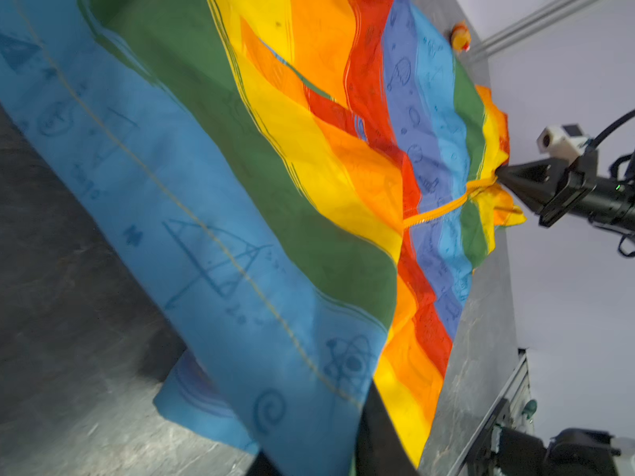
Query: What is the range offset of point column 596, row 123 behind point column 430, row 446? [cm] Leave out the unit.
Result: 24.4
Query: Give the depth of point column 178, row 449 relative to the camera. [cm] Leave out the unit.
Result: 13.3
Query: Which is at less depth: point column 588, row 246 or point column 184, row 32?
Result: point column 184, row 32
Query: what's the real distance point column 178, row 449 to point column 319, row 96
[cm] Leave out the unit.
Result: 21.7
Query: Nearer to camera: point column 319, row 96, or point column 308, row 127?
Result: point column 308, row 127
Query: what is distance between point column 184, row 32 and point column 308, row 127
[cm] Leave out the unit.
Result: 7.4
